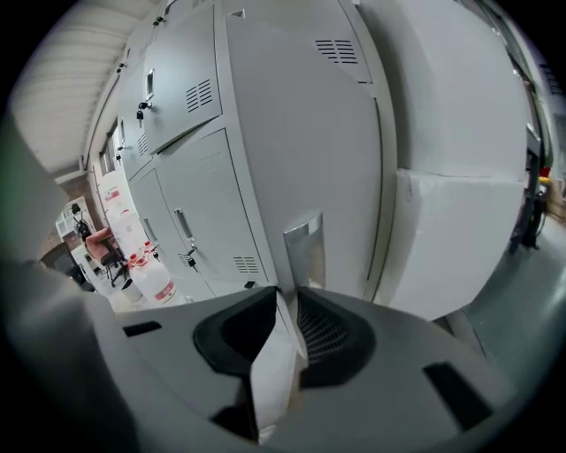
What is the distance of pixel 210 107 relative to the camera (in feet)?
0.683

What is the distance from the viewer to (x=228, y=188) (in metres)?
0.285

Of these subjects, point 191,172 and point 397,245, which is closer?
point 397,245

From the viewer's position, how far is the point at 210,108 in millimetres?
209

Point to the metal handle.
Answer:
(305, 250)

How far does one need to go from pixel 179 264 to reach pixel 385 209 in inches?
27.87

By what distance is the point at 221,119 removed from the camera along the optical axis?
220mm

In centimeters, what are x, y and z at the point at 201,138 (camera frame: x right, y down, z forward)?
(-19.1, -19.3, 24.3)

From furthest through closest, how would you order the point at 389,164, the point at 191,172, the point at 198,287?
the point at 198,287
the point at 191,172
the point at 389,164

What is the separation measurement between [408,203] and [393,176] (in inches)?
2.30

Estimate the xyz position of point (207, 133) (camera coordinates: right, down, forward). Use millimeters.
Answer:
(-172, -199, 236)

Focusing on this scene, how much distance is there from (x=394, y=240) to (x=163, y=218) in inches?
26.53

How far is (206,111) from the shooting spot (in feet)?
0.698

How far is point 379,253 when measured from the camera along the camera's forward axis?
27.4 cm

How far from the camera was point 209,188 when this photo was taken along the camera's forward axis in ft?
0.957

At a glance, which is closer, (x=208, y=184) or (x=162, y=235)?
(x=208, y=184)

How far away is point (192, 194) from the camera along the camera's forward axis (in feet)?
1.006

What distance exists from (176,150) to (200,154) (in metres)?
0.090
